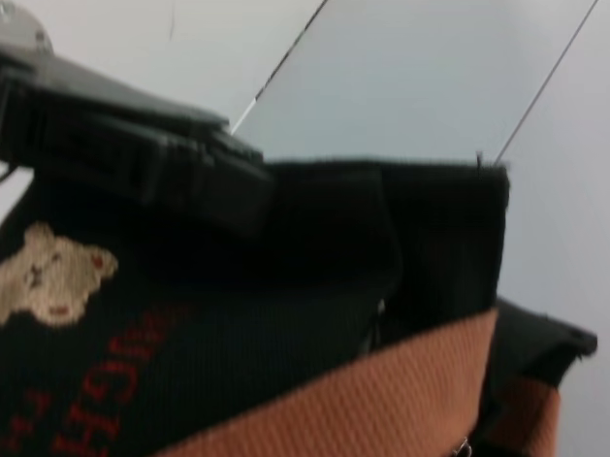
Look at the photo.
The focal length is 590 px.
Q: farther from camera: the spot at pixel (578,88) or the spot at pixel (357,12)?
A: The spot at pixel (357,12).
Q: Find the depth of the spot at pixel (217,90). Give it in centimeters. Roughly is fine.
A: 83 cm.
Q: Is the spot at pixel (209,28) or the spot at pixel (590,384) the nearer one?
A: The spot at pixel (590,384).
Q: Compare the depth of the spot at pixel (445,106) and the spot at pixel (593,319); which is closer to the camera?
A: The spot at pixel (593,319).
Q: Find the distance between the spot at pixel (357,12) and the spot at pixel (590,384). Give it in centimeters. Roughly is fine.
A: 59 cm.
